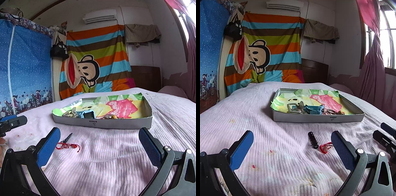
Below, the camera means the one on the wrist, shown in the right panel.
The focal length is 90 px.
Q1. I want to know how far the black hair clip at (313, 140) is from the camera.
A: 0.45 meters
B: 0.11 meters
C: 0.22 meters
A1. C

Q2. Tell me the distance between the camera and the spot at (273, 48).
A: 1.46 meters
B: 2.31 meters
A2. A

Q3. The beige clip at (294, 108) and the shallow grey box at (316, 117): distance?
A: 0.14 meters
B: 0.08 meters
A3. B

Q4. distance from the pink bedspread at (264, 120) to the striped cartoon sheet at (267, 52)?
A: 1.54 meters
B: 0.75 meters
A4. A

